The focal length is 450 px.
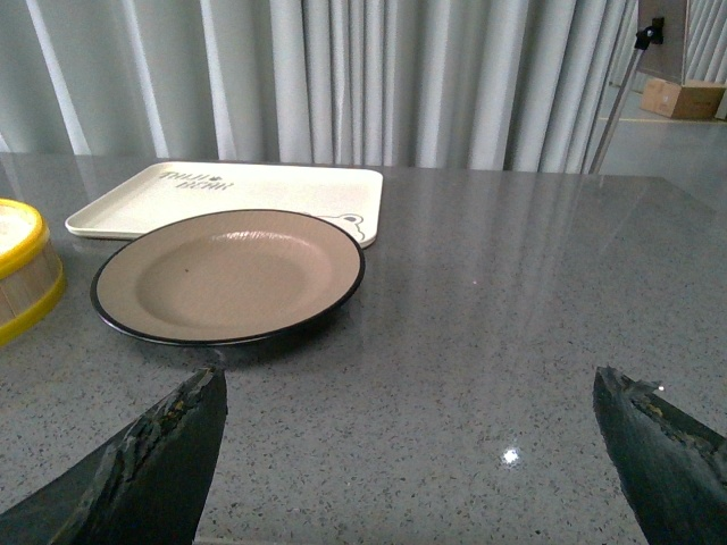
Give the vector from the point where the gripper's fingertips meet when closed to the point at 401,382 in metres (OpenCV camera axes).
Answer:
(0.020, 0.055, 0.236)

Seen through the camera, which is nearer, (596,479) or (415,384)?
(596,479)

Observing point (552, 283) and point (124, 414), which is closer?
point (124, 414)

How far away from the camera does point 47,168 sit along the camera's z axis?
76.3 centimetres

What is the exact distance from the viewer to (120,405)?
12.20 inches

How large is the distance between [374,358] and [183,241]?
0.23 meters

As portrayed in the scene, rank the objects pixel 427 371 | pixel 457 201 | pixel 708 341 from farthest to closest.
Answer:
1. pixel 457 201
2. pixel 708 341
3. pixel 427 371

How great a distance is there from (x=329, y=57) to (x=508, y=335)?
1.767ft

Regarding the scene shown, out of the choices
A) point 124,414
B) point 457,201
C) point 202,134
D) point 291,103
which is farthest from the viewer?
point 202,134

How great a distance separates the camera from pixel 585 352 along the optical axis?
0.37 m

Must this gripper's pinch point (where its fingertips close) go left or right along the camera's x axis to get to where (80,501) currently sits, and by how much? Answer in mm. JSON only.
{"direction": "left", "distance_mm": 46}

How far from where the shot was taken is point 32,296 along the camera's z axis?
38.1cm

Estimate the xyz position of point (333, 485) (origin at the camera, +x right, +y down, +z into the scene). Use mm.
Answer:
(-18, 120, 261)

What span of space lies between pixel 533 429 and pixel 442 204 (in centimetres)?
40.8

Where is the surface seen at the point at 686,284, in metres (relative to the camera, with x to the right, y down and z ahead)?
(0.338, 0.007, 0.469)

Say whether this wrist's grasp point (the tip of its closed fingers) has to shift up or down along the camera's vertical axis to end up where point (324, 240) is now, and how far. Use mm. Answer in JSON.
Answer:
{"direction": "up", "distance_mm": 60}

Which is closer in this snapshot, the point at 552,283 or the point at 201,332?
the point at 201,332

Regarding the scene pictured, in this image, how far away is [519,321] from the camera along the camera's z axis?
406mm

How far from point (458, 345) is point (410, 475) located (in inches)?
5.26

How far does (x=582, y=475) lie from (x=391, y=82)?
629 mm

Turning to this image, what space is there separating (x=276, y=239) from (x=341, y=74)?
1.239 feet

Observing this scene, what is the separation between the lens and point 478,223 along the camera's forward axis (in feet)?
1.97

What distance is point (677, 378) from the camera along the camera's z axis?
1.131ft

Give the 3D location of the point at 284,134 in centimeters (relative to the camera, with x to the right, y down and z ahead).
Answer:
(-13.8, -25.0, 78.5)

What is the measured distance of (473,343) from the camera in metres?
0.38

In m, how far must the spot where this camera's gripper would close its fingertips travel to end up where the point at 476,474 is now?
0.20

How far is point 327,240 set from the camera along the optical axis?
0.44m
